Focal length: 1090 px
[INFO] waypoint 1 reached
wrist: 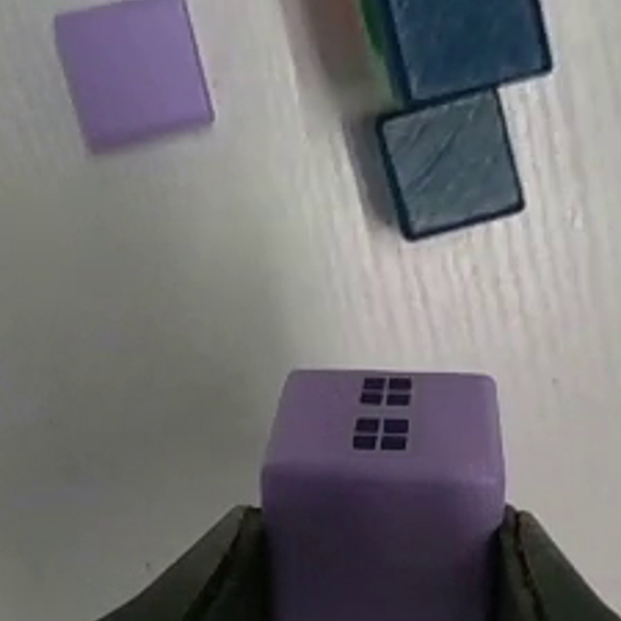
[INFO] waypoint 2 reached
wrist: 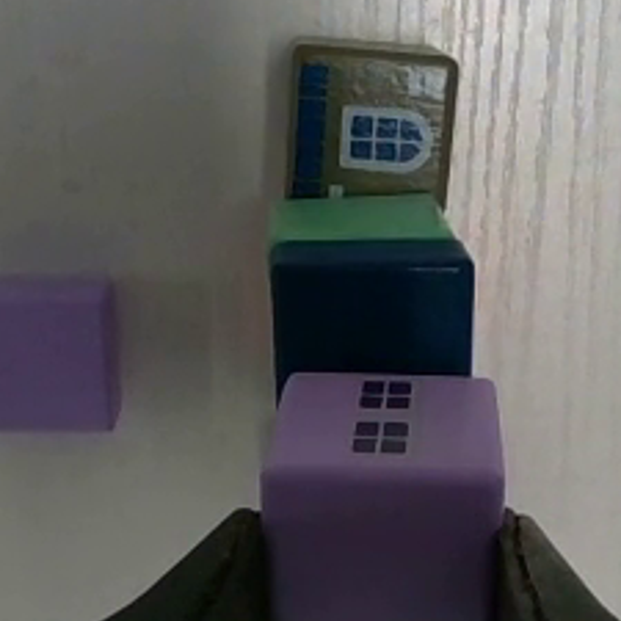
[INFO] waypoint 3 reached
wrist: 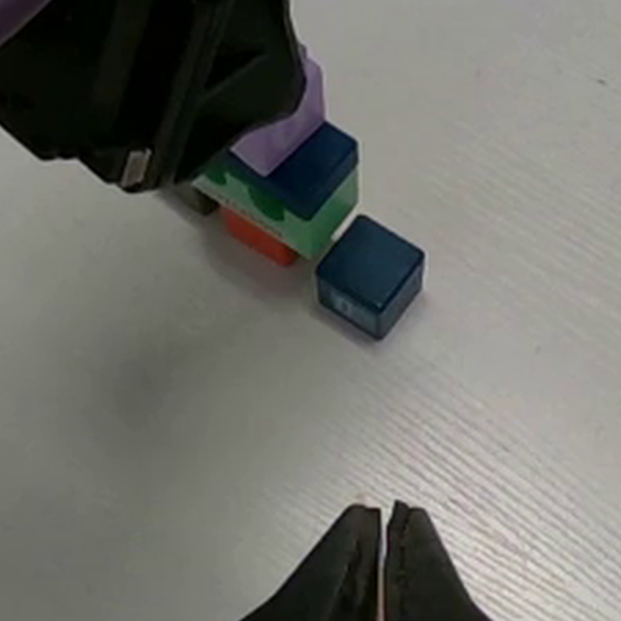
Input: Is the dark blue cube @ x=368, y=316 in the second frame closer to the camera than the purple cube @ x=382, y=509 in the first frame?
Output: No.
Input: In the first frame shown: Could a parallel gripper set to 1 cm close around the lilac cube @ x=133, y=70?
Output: No.
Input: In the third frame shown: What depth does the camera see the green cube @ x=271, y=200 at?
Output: Roughly 36.6 cm.
